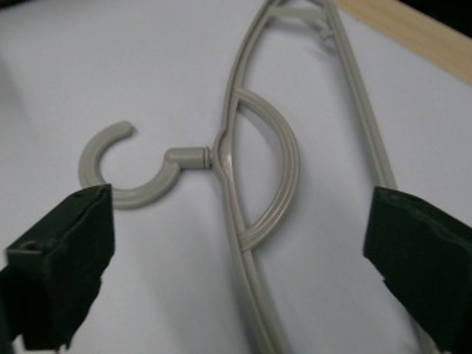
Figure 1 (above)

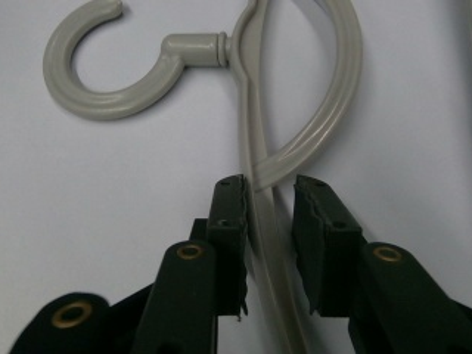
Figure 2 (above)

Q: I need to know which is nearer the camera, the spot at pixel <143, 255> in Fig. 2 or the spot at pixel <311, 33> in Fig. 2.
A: The spot at pixel <143, 255> in Fig. 2.
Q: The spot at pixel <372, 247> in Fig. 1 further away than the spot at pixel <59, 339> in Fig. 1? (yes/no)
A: Yes.
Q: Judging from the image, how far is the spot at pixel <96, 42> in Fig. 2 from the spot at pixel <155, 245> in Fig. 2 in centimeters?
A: 10.5 cm.
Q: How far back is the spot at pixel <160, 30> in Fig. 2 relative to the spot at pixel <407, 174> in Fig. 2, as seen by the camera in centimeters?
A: 3.3 cm.
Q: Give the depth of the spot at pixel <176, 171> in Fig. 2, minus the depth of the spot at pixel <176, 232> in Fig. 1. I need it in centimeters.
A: -5.2 cm.
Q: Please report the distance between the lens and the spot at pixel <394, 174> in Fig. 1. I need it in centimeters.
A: 21.2 cm.
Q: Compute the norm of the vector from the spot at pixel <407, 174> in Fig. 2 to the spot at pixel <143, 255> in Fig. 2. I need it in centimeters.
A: 10.4 cm.
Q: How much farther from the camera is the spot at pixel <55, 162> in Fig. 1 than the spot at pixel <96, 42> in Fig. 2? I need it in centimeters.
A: 4.7 cm.
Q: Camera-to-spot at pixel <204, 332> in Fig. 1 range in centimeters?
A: 15.5 cm.
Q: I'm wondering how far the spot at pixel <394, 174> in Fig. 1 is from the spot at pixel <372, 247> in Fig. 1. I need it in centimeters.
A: 12.8 cm.
